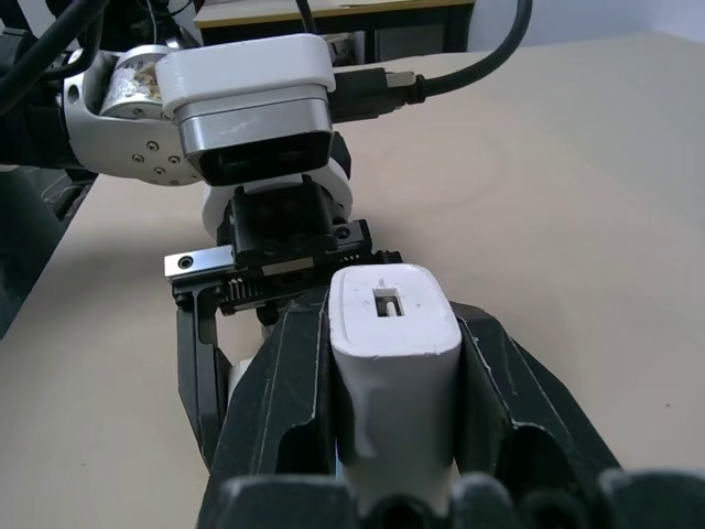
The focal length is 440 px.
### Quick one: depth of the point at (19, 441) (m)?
From the lens, the point at (19, 441) is about 0.175 m away.

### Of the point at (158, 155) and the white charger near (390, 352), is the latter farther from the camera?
no

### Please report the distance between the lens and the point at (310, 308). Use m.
From the viewpoint of this photo, the point at (310, 308) is 0.081 m away.

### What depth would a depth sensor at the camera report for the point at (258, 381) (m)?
The image puts the point at (258, 381) at a depth of 0.063 m.

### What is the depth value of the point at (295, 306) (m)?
From where the picture was taken, the point at (295, 306) is about 0.081 m away.

